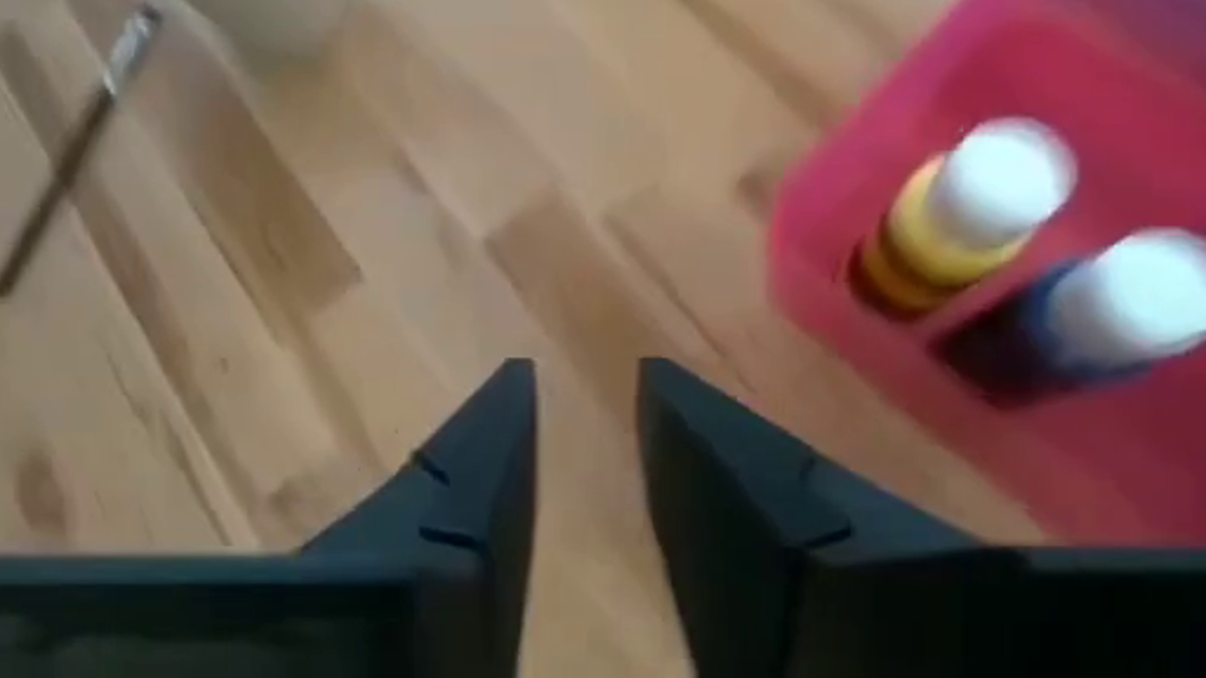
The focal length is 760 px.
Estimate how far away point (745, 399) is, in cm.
27.5
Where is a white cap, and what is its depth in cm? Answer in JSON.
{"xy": [999, 191], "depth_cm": 18.9}
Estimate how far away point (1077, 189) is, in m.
0.282
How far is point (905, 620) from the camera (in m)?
0.046
